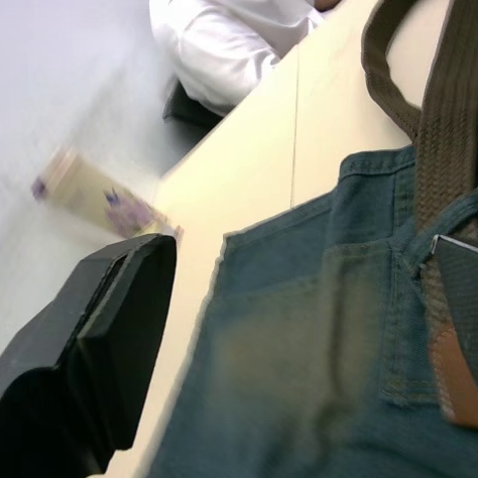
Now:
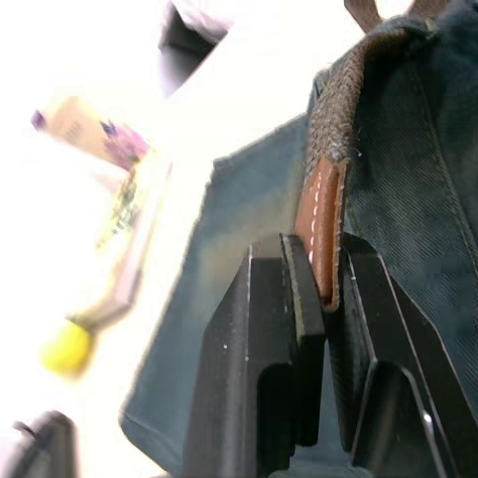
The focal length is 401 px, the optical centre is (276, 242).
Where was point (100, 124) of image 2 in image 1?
[103, 193]
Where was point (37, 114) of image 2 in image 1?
[39, 182]
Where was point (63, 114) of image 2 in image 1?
[65, 183]
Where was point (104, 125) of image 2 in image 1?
[107, 195]
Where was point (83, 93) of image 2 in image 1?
[88, 162]
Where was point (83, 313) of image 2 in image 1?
hidden
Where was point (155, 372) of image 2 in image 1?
out of view
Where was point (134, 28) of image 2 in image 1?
[140, 100]
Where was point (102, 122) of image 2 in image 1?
[105, 192]
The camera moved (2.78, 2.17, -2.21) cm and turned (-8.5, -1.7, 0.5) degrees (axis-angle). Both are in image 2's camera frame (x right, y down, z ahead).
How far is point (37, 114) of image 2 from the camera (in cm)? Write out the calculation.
Same point in image 1: (39, 182)
Lens distortion: small
Without the rotation = (39, 182) rotated by (8.5, 1.7, -0.5) degrees = (46, 123)
Parallax in x = 46 - 37 = 9 px, too small to triangulate
Estimated depth ≈ 56.1 cm
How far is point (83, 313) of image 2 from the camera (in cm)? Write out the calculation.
Same point in image 1: hidden, so can't triangulate
Estimated depth ≈ 49.6 cm
